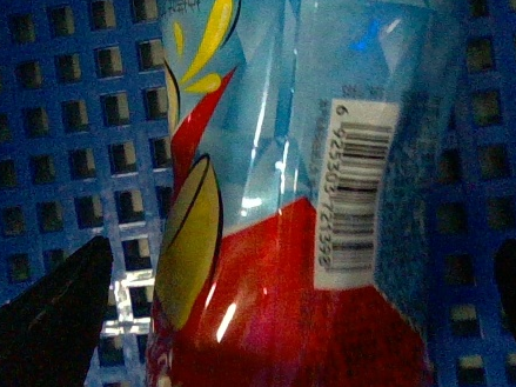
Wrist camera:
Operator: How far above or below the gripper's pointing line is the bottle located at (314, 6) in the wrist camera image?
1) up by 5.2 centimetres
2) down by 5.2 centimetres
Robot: 1
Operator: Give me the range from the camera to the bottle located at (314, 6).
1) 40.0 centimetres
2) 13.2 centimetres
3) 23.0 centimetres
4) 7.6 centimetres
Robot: 4
